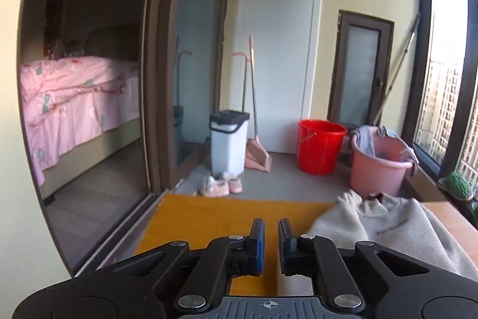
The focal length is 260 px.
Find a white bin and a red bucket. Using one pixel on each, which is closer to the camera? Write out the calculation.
White bin: at (229, 140), depth ≈ 148.7 cm
Red bucket: at (320, 145), depth ≈ 171.1 cm
Comparison: 148.7 < 171.1
Answer: white bin
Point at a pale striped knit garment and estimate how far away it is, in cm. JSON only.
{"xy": [392, 231], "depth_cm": 35.2}
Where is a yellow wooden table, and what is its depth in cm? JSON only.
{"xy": [205, 221], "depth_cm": 38.8}
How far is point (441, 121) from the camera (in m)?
1.481
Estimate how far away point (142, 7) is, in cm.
90.0
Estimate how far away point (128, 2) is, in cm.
231.1
